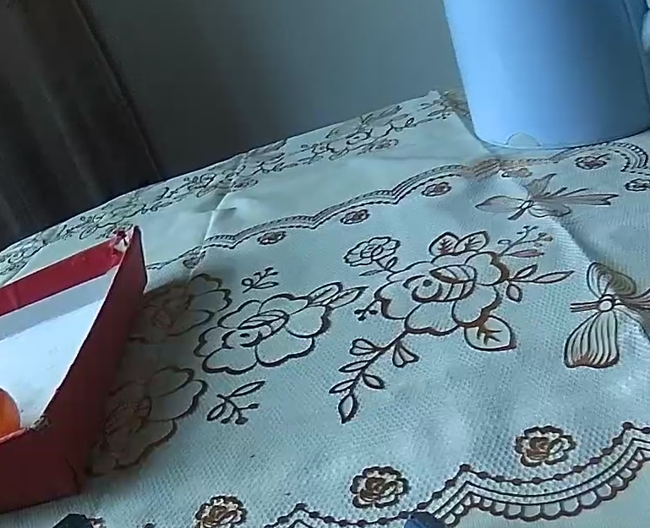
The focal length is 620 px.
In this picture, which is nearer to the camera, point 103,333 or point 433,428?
point 433,428

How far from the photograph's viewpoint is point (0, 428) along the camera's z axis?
0.806 feet

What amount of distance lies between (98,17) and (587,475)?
1359 millimetres

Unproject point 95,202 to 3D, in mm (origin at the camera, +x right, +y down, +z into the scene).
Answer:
(-473, -140, 1266)

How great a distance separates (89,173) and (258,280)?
103.9 centimetres

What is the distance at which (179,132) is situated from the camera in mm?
1313

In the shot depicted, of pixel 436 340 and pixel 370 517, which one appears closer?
pixel 370 517

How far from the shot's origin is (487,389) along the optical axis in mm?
207

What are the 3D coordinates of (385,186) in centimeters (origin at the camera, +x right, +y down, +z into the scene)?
(4.0, -5.2, 41.6)

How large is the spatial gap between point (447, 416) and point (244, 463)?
7.1 cm

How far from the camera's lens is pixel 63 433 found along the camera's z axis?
21.9 centimetres

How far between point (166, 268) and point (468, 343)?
23.3 centimetres

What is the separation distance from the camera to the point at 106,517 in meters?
0.200

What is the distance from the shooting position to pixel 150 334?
0.321 m

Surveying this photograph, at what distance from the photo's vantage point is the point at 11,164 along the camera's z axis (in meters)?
1.074

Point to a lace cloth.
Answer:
(466,334)

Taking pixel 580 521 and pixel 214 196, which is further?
pixel 214 196

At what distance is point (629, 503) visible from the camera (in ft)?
0.477
